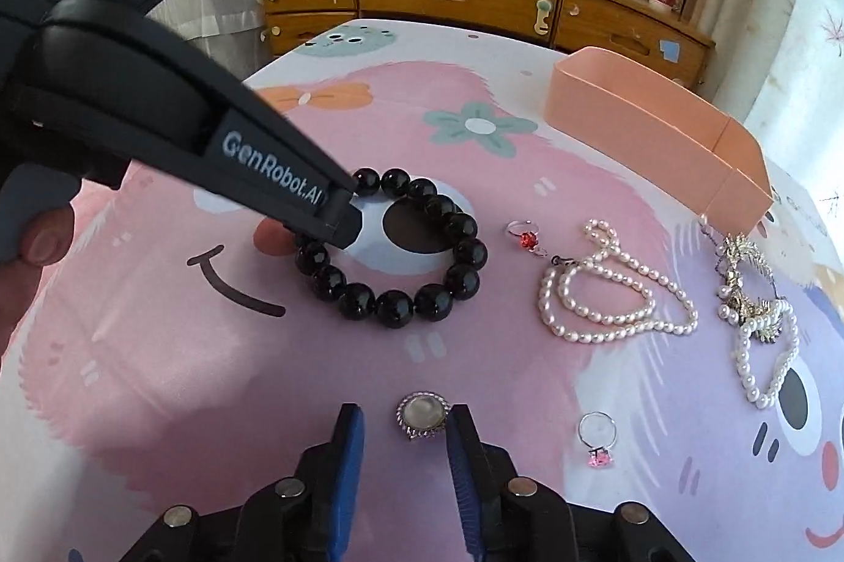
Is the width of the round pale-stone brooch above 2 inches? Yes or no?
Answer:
no
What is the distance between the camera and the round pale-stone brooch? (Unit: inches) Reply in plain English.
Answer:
Roughly 5.4 inches from the viewpoint.
